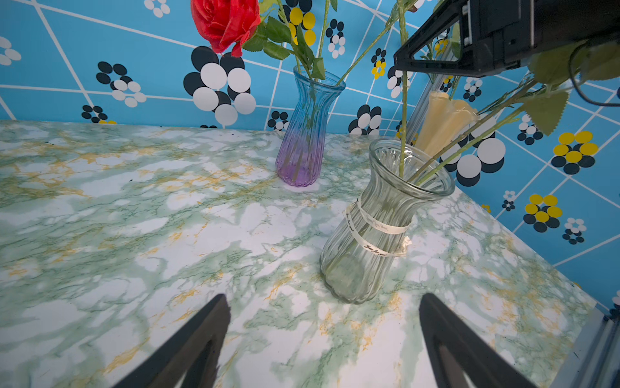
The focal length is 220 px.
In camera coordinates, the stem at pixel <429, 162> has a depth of 25.5cm.
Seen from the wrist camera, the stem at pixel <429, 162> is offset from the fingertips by 12.8cm to the right.
